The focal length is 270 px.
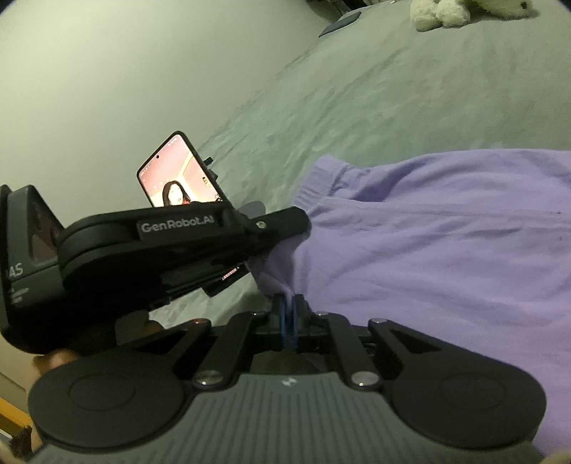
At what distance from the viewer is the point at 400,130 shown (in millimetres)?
212

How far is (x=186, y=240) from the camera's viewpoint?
105 millimetres

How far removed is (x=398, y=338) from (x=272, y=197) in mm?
237

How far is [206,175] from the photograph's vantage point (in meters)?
0.247

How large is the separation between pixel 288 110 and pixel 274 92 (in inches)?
11.74

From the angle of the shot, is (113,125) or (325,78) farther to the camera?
(113,125)

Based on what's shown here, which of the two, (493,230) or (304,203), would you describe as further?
(304,203)

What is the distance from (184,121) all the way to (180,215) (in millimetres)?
1503

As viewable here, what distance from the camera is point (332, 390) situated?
5.4 centimetres

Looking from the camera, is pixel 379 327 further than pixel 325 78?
No

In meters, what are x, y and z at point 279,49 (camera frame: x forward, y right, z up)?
(1.611, -0.066, 1.386)

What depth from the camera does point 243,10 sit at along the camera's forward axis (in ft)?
4.511

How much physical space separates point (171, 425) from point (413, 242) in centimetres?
13.3

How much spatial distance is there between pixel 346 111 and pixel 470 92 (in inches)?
6.41

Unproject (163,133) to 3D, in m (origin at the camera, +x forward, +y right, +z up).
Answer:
(1.287, -0.696, 0.576)

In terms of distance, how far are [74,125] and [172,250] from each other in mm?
1527

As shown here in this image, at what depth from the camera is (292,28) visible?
162.9 cm

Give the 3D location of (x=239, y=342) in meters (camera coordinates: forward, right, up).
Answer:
(0.072, -0.014, -0.031)

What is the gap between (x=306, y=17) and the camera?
66.19 inches

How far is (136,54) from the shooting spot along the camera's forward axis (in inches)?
42.42

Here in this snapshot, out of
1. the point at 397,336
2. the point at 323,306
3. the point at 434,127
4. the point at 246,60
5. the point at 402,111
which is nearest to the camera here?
the point at 397,336

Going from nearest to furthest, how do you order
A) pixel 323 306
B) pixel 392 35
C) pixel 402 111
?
1. pixel 323 306
2. pixel 402 111
3. pixel 392 35

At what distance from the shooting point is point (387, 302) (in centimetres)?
12.4
